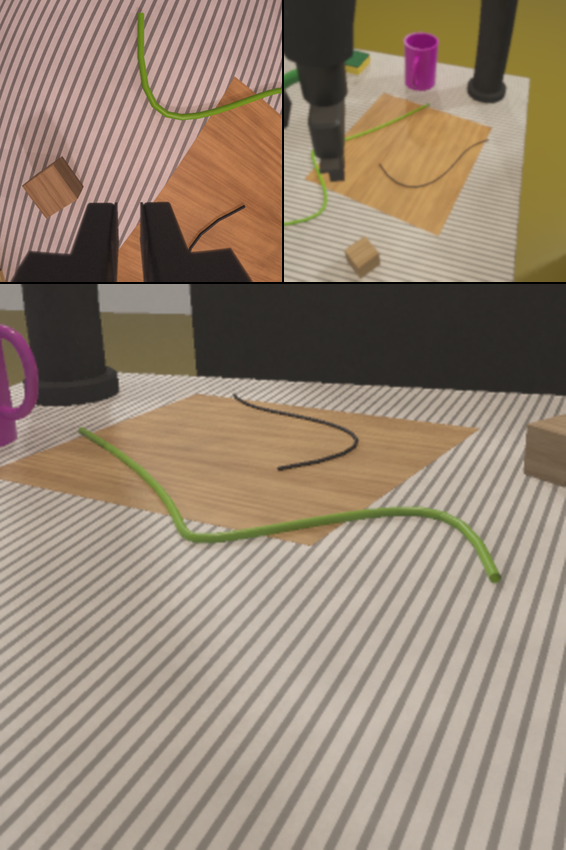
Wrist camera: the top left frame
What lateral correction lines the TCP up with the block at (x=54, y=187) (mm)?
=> left 62 mm
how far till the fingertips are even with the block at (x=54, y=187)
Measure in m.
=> 0.10 m
